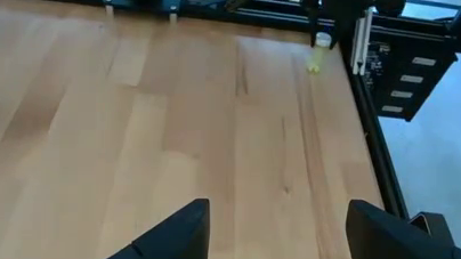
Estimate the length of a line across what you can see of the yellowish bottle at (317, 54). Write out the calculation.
Physical span ≈ 6.5 cm
Opposite edges: (312, 72), (325, 33)
Apparent span = √((325 - 312)² + (72 - 33)²) = 41 px
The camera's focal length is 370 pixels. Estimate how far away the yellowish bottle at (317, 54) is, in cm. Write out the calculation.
Distance = focal length × physical span / apparent span = 370 × 6.5 / 41 = 58.7 cm
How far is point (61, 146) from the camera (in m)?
0.45
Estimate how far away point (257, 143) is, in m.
0.50
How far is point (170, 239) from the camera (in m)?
0.08
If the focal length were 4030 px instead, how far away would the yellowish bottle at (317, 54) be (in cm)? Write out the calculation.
Distance = focal length × physical span / apparent span = 4030 × 6.5 / 41 = 638.9 cm
